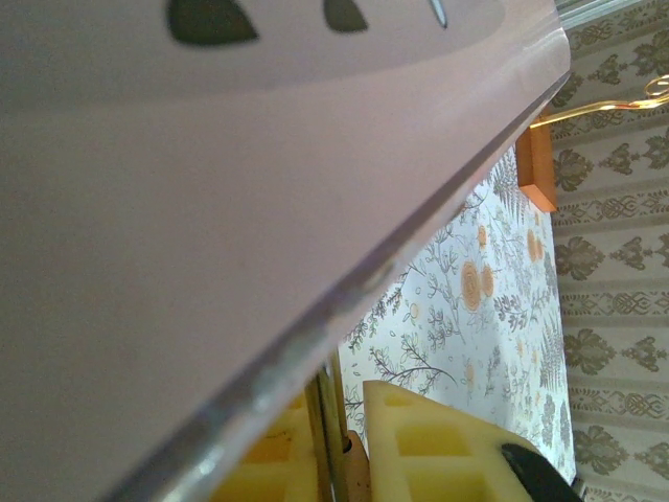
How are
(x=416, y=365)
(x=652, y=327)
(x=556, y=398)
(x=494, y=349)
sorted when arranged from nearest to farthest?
(x=416, y=365) < (x=494, y=349) < (x=556, y=398) < (x=652, y=327)

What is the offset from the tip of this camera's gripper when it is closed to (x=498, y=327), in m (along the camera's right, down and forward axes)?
(0.140, 0.033, 0.266)

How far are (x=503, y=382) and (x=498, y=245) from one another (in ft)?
0.41

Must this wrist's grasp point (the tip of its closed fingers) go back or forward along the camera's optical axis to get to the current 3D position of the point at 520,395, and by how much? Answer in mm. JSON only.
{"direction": "forward", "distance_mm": 298}

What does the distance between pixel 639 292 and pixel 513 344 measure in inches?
12.47

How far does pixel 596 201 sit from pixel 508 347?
0.37m

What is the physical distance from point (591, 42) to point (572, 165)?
0.653 ft

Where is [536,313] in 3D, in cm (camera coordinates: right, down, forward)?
(23.2, 7.2, 47.4)

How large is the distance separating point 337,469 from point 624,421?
671 mm

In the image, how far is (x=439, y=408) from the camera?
2.96 inches

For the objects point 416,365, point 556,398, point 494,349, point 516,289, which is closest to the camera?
point 416,365

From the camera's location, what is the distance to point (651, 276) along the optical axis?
0.56m

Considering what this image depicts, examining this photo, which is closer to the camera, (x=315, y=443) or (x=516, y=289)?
(x=315, y=443)

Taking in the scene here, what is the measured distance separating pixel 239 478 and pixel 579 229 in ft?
2.27

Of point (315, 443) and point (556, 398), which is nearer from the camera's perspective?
point (315, 443)

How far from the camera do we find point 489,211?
375mm

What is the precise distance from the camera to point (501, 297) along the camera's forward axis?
1.237 feet

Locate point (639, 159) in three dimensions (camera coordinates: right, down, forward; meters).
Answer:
(0.438, -0.134, 0.586)

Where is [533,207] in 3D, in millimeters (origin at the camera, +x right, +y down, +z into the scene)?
(251, -57, 520)

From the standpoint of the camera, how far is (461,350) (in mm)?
292

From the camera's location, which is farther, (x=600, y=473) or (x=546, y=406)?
(x=600, y=473)

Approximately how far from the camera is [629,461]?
0.56 m

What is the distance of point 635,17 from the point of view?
60.7 cm

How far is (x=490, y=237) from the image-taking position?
0.37 m

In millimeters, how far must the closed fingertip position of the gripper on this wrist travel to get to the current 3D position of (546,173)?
515

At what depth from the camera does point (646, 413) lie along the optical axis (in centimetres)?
55.6

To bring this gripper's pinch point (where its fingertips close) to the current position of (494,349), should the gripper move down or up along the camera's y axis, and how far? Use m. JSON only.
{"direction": "down", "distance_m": 0.050}
